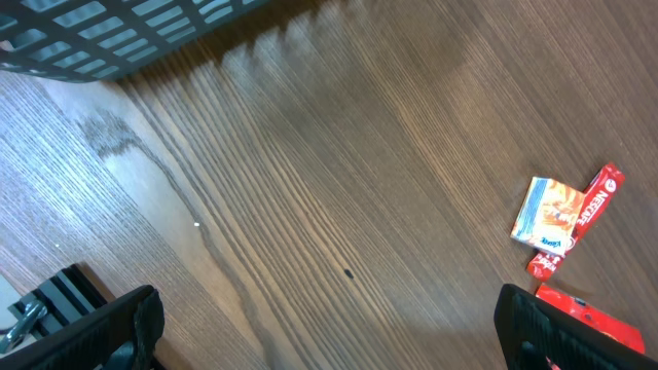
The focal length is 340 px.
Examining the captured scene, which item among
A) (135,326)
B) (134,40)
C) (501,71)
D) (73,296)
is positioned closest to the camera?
(135,326)

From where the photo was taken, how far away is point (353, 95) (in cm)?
35.3

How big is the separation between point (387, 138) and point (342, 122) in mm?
51

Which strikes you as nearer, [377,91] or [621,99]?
[377,91]

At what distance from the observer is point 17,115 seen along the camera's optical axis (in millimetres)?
317

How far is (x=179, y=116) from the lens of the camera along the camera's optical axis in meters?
0.334

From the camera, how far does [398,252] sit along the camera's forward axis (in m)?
0.368

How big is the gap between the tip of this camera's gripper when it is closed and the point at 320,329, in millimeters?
295

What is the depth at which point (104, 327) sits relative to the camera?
72mm

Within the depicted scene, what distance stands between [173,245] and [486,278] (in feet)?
1.138

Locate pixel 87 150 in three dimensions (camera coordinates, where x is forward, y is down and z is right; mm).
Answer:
(326, -35, -238)

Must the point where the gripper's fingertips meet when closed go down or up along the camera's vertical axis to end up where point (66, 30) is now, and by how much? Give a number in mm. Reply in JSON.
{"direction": "up", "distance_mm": 126}

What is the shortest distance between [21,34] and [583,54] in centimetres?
51.0

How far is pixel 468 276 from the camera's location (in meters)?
0.380

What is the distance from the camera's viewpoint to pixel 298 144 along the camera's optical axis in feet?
1.146

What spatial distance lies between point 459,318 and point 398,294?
0.079 meters

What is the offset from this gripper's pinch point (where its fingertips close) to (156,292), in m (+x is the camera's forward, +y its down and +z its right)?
(-0.003, -0.004, -0.047)

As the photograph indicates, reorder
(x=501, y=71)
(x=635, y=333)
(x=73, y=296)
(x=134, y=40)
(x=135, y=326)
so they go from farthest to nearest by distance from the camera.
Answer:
1. (x=635, y=333)
2. (x=501, y=71)
3. (x=73, y=296)
4. (x=134, y=40)
5. (x=135, y=326)

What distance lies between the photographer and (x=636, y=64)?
1.283ft

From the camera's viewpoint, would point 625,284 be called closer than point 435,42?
No

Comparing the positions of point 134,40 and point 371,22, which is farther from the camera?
point 371,22

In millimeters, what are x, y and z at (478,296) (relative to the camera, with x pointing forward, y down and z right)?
(383, 128, 172)

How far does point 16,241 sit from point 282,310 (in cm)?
26.9

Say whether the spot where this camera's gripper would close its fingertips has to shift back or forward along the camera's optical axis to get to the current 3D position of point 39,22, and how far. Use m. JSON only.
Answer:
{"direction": "forward", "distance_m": 0.084}

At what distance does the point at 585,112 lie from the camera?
38.6 centimetres

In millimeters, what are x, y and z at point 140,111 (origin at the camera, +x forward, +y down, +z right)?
(329, -74, -188)

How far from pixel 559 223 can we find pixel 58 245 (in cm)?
51.7
